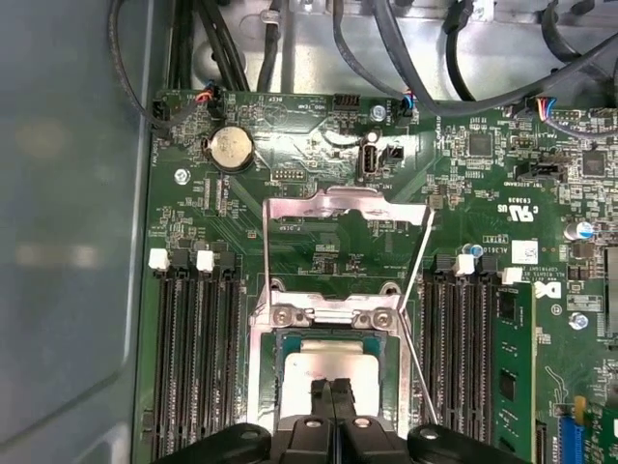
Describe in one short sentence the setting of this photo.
The photo looks down into an open metal computer chassis with a green circuit board inside.

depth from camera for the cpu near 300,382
16.7 cm

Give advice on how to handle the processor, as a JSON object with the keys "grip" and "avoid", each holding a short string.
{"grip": "hold it gently by its edges and lift it straight up", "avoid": "touching the contacts underneath or bending the socket pins"}

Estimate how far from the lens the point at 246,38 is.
21.0 cm

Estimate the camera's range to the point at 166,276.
17.3 cm

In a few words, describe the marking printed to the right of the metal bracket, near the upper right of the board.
A white, slanted "UR"-like certification logo

